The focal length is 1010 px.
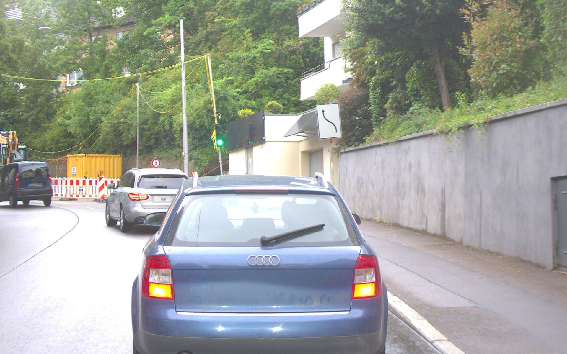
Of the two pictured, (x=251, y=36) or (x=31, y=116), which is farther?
(x=31, y=116)

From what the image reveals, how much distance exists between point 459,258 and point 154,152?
41.2 metres

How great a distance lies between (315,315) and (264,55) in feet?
146

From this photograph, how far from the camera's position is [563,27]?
1500 cm

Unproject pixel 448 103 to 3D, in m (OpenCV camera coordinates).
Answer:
(3.74, -1.56, 22.72)

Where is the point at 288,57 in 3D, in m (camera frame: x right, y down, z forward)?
(0.36, -5.72, 50.27)

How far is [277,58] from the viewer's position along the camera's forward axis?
165ft

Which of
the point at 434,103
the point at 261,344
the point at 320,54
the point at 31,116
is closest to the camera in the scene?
the point at 261,344

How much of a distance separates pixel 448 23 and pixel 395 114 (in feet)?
12.3

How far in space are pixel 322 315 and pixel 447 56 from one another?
17072 millimetres

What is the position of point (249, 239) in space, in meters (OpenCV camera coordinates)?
(-0.20, 0.40, 6.13)

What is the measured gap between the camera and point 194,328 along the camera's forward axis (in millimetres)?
5975

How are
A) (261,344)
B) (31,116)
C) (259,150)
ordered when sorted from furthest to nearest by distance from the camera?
(31,116), (259,150), (261,344)

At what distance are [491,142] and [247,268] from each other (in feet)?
33.4

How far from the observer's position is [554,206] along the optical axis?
1287cm

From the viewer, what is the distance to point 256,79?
49904mm

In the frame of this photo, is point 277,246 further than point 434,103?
No

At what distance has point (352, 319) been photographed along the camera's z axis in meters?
6.09

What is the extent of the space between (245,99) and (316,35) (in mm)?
5644

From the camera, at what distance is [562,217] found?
12.6 metres

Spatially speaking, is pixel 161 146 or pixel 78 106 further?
pixel 78 106

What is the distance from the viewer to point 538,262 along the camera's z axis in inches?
529

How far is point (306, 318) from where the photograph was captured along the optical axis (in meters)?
6.04
